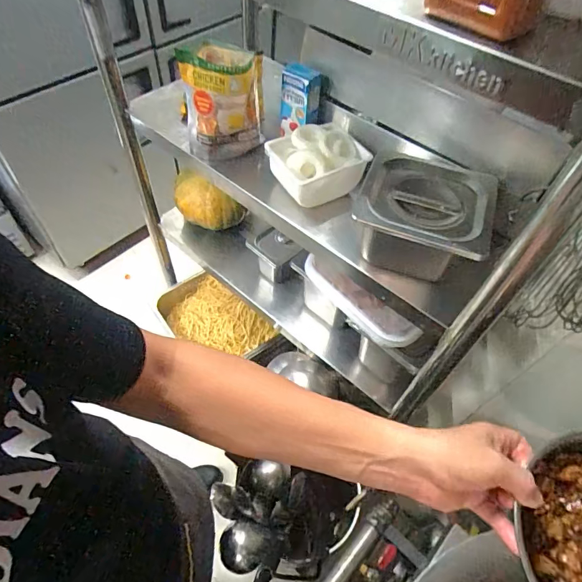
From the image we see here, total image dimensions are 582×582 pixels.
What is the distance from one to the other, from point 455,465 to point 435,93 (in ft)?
1.606

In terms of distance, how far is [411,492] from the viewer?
0.380m

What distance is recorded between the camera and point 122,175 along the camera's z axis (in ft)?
5.991

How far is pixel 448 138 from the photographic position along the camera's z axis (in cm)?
63.5

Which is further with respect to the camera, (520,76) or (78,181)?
(78,181)

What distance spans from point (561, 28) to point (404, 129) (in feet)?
0.945

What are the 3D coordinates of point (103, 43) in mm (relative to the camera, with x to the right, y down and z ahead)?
(-330, -435, 724)

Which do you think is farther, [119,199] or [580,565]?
[119,199]

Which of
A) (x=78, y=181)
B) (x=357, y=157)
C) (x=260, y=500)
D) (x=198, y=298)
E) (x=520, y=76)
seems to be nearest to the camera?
(x=520, y=76)

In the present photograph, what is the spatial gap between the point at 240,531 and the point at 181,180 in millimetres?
798

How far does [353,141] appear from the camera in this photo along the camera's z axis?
2.171ft

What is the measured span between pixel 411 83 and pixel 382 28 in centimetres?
23.9

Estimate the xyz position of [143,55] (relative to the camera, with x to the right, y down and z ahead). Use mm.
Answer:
(-526, -838, 1460)

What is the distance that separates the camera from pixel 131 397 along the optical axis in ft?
1.248

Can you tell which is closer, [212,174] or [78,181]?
[212,174]

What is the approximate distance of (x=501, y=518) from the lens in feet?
1.248

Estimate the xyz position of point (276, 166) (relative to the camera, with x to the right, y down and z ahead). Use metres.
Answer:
(-0.022, -0.197, 0.648)

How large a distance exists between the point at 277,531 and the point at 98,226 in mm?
1706

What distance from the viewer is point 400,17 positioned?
14.59 inches

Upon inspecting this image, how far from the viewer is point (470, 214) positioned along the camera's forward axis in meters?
0.542

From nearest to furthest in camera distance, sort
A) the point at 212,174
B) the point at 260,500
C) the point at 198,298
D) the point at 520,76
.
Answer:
1. the point at 520,76
2. the point at 212,174
3. the point at 260,500
4. the point at 198,298

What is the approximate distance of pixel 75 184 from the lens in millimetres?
1912

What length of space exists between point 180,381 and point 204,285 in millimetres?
904
